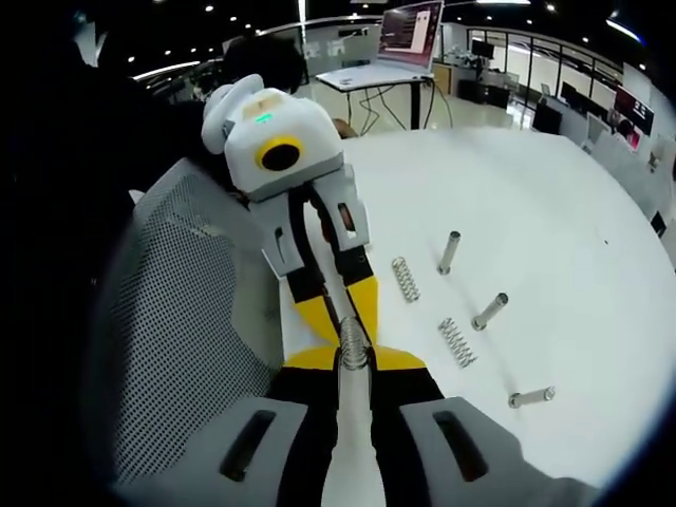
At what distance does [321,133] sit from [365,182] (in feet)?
0.899

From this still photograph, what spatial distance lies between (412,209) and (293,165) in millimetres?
233

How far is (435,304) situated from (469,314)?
40 millimetres

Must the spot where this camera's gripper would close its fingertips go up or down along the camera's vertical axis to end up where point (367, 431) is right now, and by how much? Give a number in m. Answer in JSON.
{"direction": "down", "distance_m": 0.095}

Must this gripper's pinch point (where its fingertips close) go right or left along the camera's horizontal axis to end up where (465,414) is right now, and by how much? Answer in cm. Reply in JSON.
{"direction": "right", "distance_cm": 3.1}

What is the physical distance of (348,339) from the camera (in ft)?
0.432

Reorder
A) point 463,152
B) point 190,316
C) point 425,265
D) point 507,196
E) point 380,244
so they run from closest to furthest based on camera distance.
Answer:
point 190,316 < point 425,265 < point 380,244 < point 507,196 < point 463,152

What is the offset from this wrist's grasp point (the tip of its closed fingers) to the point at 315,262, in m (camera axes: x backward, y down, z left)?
(-0.040, -0.053, 0.027)

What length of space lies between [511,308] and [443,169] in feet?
0.946

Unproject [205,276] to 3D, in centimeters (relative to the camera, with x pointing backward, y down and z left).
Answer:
(-19.7, 2.6, 14.4)

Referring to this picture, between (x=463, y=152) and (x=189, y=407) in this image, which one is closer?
(x=189, y=407)

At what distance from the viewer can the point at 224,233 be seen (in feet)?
0.792

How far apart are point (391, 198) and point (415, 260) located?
124mm

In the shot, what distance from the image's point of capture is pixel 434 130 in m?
0.520

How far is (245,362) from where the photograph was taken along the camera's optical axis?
0.636 feet

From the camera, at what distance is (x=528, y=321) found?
0.588 feet

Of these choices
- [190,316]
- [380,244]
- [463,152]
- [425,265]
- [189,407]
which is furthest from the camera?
[463,152]

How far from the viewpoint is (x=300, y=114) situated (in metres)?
0.099

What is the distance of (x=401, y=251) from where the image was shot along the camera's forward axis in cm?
26.9

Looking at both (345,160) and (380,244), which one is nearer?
(380,244)

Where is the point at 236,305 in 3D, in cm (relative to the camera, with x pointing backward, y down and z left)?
(-22.0, 6.1, 12.1)

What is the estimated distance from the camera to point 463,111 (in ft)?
8.885

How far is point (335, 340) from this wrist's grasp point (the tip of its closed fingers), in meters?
0.022

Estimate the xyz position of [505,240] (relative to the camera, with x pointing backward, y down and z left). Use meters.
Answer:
(-0.256, -0.014, -0.224)

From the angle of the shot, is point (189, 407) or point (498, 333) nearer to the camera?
point (189, 407)

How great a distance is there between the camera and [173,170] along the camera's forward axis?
17.2cm

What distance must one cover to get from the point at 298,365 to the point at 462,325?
0.180 m
